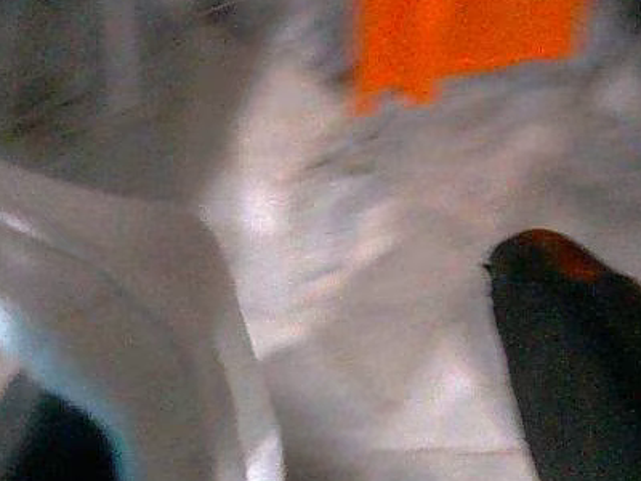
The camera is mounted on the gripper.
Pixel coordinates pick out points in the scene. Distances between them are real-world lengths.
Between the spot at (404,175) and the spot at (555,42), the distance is 25.2 cm.
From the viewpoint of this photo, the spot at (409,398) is 79.3 cm away.
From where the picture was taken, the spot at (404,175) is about 89.4 cm away.
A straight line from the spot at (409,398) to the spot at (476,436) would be 9.1 cm long.
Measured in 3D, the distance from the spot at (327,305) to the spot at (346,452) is 18.3 cm.
